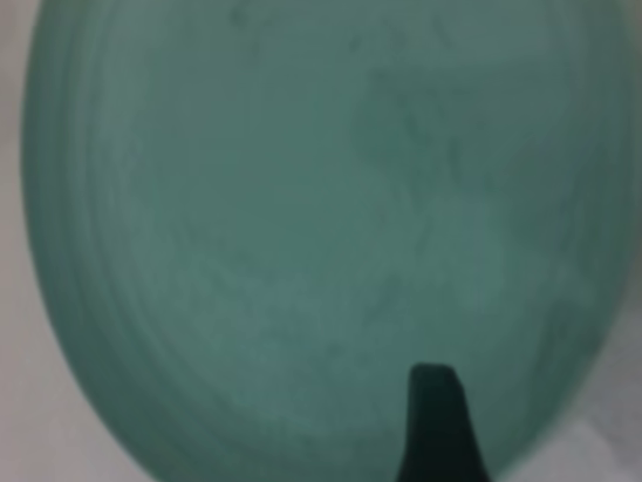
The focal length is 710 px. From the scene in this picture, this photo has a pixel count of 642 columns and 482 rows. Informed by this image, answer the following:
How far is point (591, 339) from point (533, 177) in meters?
0.038

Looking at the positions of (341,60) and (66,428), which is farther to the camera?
(66,428)

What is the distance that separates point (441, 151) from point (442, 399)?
83 millimetres

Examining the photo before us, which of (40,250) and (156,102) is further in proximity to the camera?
(40,250)

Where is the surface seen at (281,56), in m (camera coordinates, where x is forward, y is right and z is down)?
(0.205, -0.011, -0.053)

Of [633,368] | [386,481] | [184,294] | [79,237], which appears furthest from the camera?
[79,237]

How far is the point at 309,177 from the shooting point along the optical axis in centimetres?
20.2

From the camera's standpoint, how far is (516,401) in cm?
17.2

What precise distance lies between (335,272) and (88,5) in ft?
0.452

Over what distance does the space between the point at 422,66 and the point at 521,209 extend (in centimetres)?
4.4

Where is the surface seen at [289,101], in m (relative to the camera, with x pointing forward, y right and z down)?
(0.204, -0.009, -0.040)

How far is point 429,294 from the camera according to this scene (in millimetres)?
183

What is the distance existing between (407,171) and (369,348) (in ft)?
0.161

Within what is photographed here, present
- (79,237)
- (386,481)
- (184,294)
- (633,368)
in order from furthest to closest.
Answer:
1. (79,237)
2. (184,294)
3. (386,481)
4. (633,368)

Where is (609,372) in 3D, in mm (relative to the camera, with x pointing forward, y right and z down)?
(161, 64, 29)

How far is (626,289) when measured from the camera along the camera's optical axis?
0.513 feet

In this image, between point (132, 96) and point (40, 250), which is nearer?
point (132, 96)

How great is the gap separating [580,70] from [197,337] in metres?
0.140

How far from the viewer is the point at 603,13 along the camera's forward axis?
0.508ft

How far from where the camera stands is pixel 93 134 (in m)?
0.256

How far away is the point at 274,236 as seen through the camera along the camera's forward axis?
0.210 metres

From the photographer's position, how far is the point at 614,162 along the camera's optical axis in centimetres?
15.6

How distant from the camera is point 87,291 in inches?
10.40
